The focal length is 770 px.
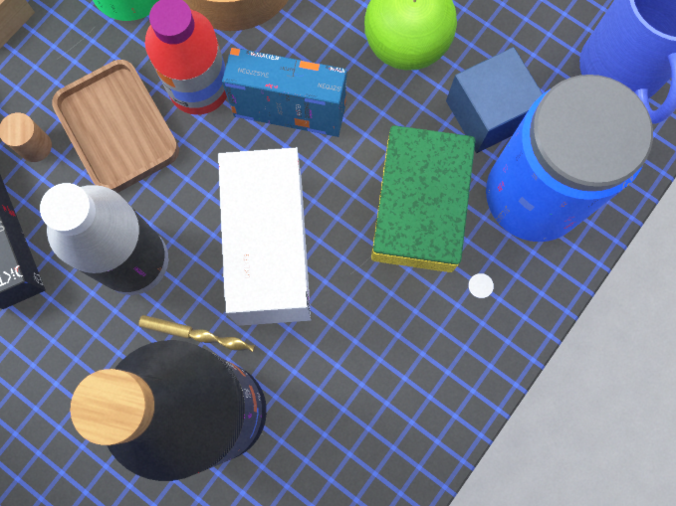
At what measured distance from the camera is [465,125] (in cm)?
63.9

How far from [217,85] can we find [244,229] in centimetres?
14.1

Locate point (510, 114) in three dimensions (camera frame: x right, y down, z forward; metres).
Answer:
(0.133, -0.107, 0.598)

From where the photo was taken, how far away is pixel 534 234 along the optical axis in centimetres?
60.4

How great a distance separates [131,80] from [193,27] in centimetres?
12.6

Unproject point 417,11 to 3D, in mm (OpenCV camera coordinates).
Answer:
(62, -188, 599)

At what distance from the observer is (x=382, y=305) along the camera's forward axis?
620 mm

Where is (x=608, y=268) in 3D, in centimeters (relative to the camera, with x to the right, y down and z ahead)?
(21.9, 1.3, 62.7)

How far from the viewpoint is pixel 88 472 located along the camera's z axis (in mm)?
592

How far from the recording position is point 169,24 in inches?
21.37

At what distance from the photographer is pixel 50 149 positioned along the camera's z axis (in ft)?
2.115

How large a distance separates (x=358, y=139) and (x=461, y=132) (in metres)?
0.087

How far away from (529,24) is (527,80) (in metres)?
0.095

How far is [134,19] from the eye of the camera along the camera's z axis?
664mm

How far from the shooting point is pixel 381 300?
62.1 cm

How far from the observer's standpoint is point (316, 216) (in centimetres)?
63.5
